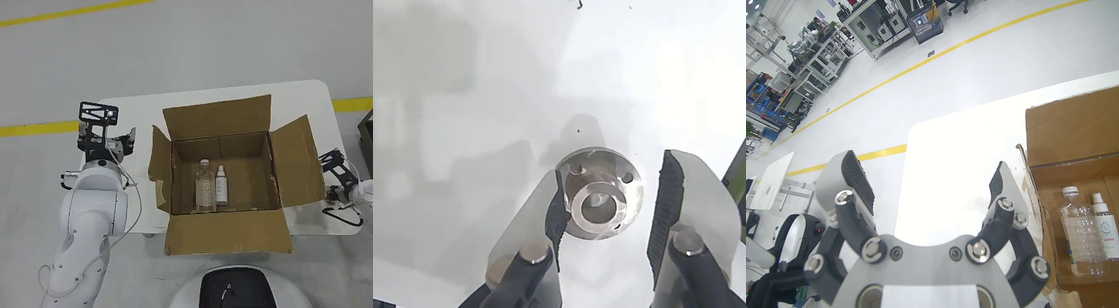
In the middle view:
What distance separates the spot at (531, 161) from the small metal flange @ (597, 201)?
The distance is about 4.5 centimeters.
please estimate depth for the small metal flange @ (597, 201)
It's roughly 16.2 centimeters from the lens.
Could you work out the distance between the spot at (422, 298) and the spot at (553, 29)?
Around 18.2 centimeters, point to point.
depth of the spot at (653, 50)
Around 16.4 centimeters.
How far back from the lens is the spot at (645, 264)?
Depth: 19.8 centimeters.
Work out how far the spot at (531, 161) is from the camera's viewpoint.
It's roughly 18.0 centimeters from the lens.
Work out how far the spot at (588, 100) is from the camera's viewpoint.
About 17.1 centimeters from the camera.
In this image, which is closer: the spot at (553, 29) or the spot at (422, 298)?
The spot at (553, 29) sits closer.
